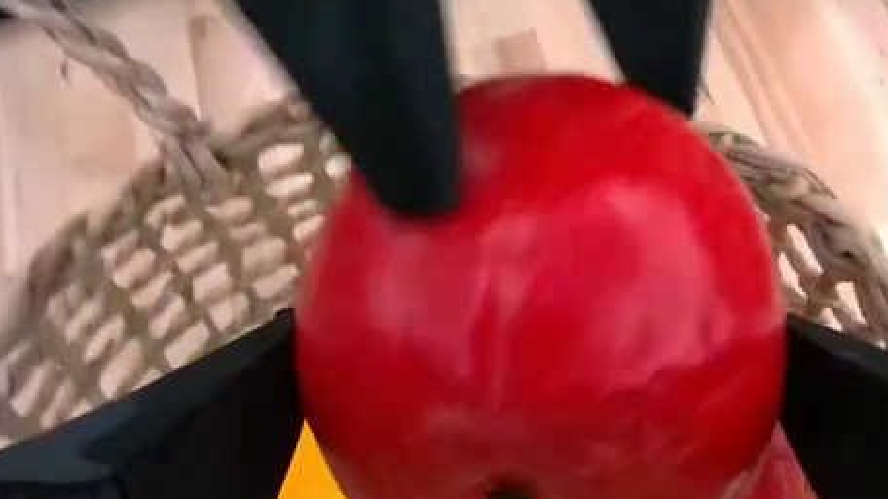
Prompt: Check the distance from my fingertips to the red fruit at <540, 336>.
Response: Approximately 0.032 m.

